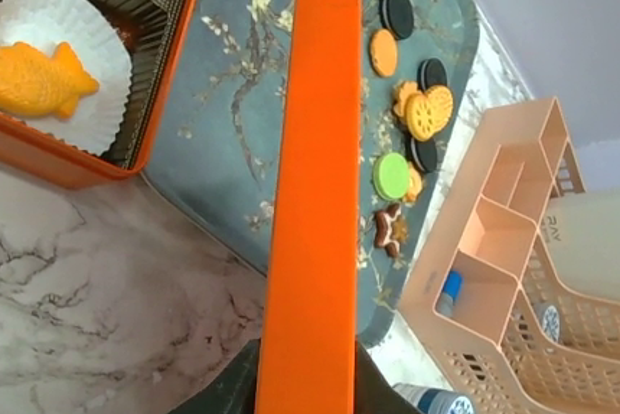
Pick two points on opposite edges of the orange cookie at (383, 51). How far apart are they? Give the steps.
Physical size ~ 4.4 cm
Edges: (383, 29), (383, 77)
Size in the image = 77 - 29 = 48 px
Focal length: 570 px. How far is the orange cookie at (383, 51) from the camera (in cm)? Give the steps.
Distance = focal length * physical size / size in the image = 570 * 4.4 / 48 = 52.2 cm
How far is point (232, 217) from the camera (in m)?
0.403
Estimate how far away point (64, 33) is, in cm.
30.3
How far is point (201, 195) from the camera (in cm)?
38.2
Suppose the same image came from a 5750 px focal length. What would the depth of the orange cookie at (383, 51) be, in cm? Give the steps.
Distance = focal length * physical size / size in the image = 5750 * 4.4 / 48 = 527.1 cm
